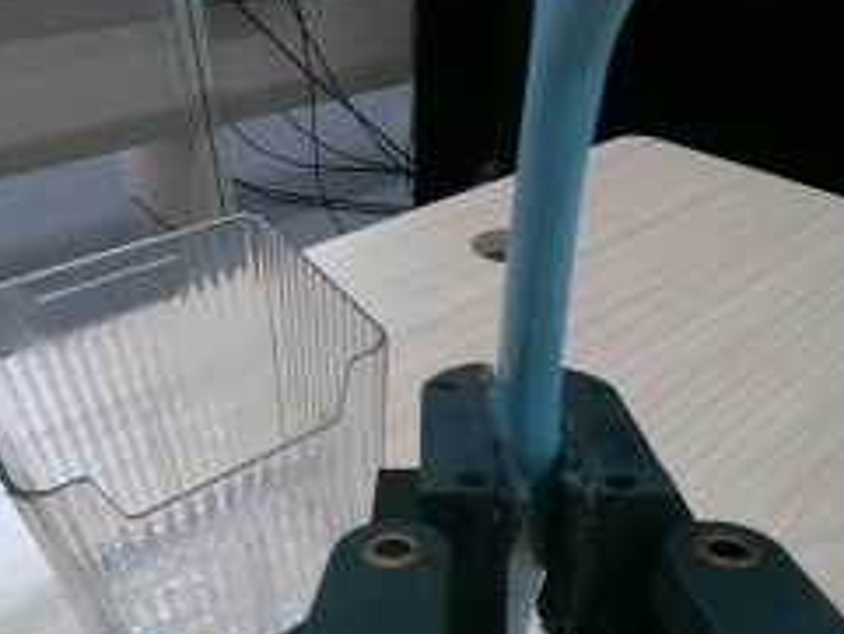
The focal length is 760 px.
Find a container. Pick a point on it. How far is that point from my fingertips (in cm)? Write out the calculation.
Where the fingertips would meet: at (520, 418), depth ≈ 11.2 cm
Container: at (166, 366), depth ≈ 27.7 cm
Ahead = object depth − fingertip depth = 27.7 − 11.2 = 16.5 cm
Right of the fingertips ≈ -11.4 cm
Down from the fingertips ≈ -0.9 cm
Straight-line distance = √(ahead² + right² + down²) = √(16.5² + (-11.4)² + (-0.9)²) = 20.1 cm
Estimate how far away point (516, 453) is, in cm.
8.9
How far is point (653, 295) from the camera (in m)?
0.455
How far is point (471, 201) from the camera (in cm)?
56.5
